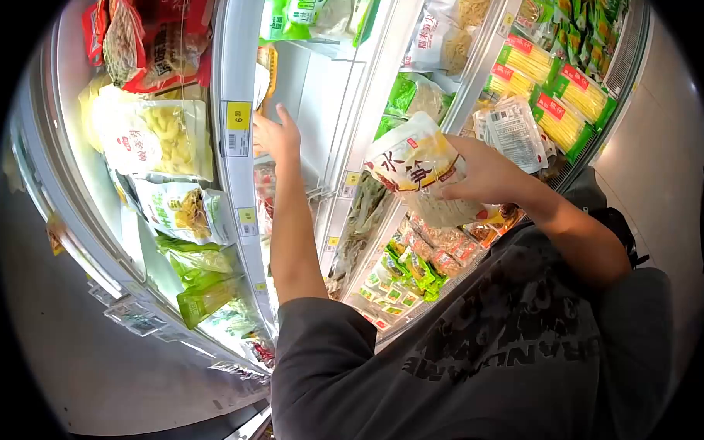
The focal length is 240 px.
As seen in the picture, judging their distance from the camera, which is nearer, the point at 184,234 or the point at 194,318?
the point at 184,234

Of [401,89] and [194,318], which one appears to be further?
[401,89]

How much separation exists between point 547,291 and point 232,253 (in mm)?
543

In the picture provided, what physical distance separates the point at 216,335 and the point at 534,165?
4.352 feet

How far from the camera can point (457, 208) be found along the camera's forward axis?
0.326m

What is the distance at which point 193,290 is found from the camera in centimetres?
42.2

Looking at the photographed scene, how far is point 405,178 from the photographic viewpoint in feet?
1.136

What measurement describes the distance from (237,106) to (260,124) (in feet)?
0.764

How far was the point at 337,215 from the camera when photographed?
2.033 ft

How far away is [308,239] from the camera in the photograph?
420 millimetres

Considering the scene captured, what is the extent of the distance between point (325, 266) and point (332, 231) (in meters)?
0.198

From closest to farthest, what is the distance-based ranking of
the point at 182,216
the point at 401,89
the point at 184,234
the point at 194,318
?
the point at 182,216 < the point at 184,234 < the point at 194,318 < the point at 401,89

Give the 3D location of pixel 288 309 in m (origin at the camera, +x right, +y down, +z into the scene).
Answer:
(-0.092, 0.129, 0.315)

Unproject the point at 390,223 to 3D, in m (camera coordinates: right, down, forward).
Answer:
(0.140, 0.011, 0.847)

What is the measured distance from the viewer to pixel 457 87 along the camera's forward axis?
0.518 meters

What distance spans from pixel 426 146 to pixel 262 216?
45.0 centimetres

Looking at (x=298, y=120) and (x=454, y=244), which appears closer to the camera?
(x=298, y=120)

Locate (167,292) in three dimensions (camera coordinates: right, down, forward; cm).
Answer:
(-61.4, 23.9, 57.7)

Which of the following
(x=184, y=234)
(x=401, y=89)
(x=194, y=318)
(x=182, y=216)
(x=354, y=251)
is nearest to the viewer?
(x=182, y=216)

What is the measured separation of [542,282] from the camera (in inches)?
8.46

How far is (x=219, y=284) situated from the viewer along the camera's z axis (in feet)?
1.597

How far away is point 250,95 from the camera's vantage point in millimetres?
217

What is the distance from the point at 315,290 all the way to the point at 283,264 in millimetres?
69
